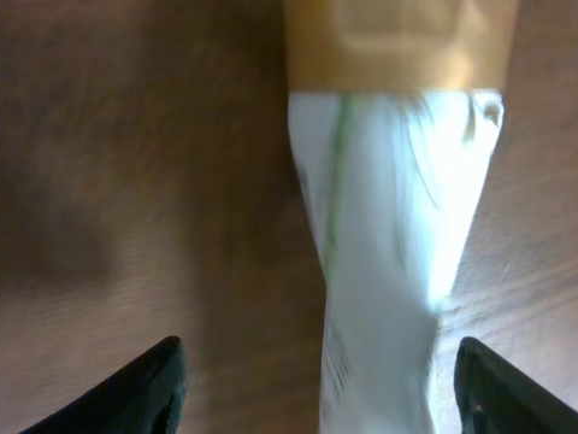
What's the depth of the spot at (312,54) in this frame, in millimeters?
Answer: Approximately 92 mm
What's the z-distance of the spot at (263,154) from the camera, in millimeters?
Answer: Approximately 114 mm
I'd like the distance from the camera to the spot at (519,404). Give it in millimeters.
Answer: Approximately 62 mm
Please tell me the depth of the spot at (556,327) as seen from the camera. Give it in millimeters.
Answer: Approximately 179 mm
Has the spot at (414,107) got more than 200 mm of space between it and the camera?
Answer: No
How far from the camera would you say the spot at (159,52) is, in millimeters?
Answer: Approximately 99 mm
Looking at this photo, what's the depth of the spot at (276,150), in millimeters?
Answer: Approximately 115 mm
